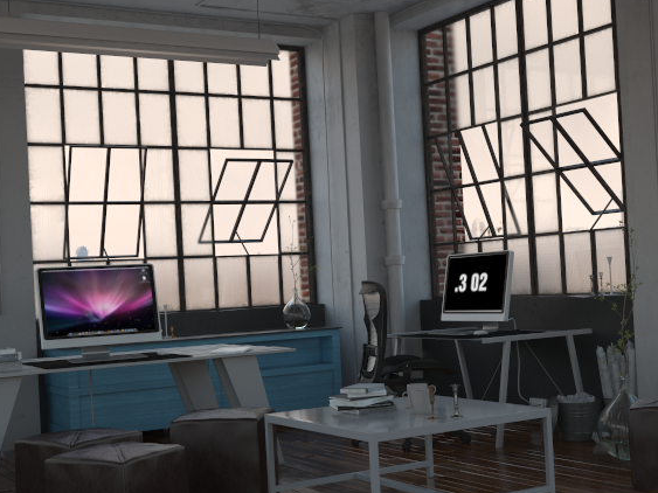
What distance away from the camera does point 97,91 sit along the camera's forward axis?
8.20m

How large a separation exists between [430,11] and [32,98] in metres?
3.16

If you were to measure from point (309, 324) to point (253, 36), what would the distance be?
247 cm

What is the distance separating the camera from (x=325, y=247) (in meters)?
8.94

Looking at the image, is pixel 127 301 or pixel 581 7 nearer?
pixel 127 301

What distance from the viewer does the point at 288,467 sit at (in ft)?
20.0

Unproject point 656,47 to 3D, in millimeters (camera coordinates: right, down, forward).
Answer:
(1956, -1191, 6212)

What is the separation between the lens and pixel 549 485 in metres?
4.76

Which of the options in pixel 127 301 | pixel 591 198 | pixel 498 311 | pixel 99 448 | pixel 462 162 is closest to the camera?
pixel 99 448

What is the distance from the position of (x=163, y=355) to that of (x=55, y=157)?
101 inches

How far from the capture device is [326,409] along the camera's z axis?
5.17m

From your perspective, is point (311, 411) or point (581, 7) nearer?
point (311, 411)

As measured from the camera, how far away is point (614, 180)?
7.12 metres

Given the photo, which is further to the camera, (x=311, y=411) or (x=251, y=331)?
(x=251, y=331)

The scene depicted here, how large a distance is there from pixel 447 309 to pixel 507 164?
1279mm

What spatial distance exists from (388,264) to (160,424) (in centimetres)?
223

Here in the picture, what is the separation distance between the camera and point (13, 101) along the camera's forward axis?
24.7 feet

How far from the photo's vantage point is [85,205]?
8102 mm

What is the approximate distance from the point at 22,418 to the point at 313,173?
127 inches

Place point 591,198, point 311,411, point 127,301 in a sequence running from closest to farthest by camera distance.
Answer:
point 311,411, point 127,301, point 591,198

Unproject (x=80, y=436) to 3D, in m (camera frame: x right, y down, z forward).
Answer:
(-1.19, 0.91, 4.93)

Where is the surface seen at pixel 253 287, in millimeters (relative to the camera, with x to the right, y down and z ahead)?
(-646, 353, 8797)

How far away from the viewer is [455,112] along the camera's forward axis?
8416 millimetres
